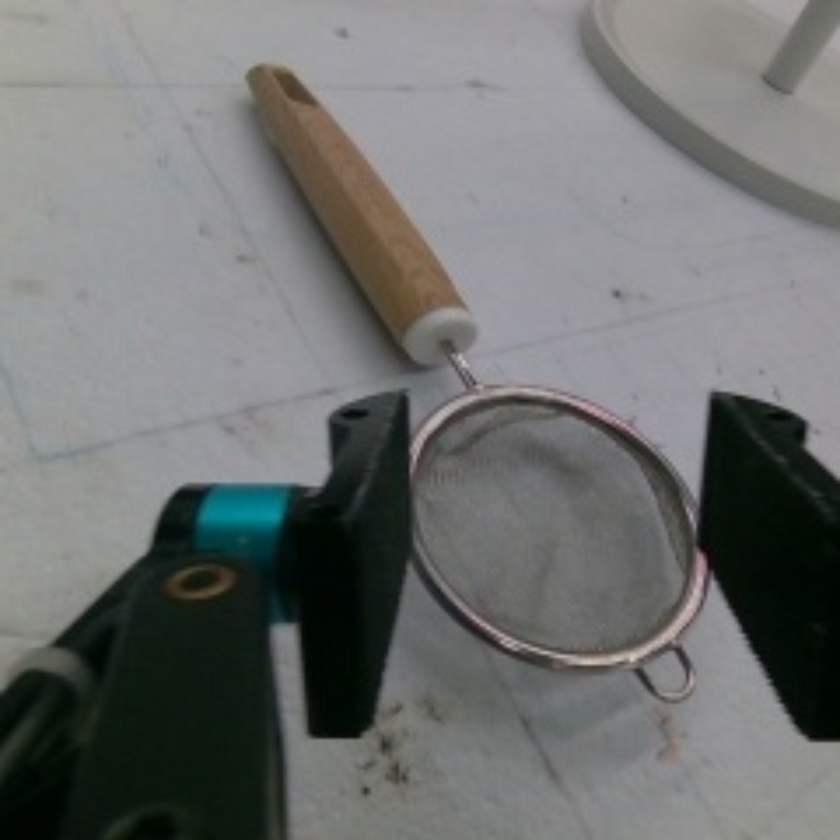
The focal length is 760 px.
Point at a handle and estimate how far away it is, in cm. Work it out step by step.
Pixel: (400, 274)
Edge pixels: (326, 231), (388, 190)
Apparent span = √((388 − 326)² + (231 − 190)²) = 74 px
Physical span ≈ 2.0 cm
Distance from the camera = focal length × physical span ÷ apparent span = 760 × 2.0 ÷ 74 = 20.5 cm
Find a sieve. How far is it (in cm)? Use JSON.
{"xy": [561, 565], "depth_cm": 17.4}
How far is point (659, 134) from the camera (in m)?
0.33
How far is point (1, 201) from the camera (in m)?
0.18
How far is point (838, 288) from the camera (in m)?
0.30
